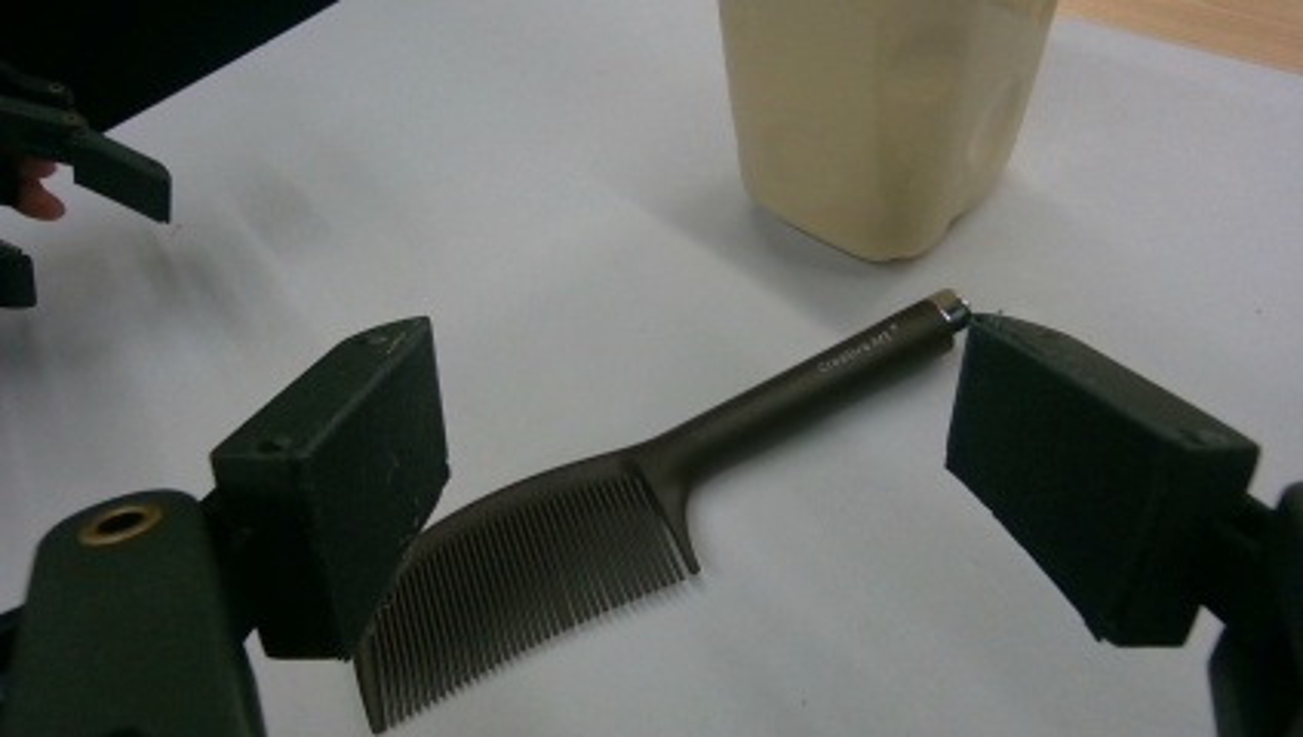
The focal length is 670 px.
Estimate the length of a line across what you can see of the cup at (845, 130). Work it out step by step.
True span ≈ 9.7 cm
Edges: (736, 130), (1018, 130)
Span in the image = 1018 − 736 = 282 px
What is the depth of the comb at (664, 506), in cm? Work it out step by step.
True span ≈ 4.3 cm
Edges: (633, 445), (697, 571)
Span in the image = √((697 − 633)² + (571 − 445)²) = 141 px
Distance = focal length × true span ÷ span in the image = 670 × 4.3 ÷ 141 = 20.4 cm
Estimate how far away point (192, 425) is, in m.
0.273
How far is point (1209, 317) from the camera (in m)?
0.210
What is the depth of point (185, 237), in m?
0.350
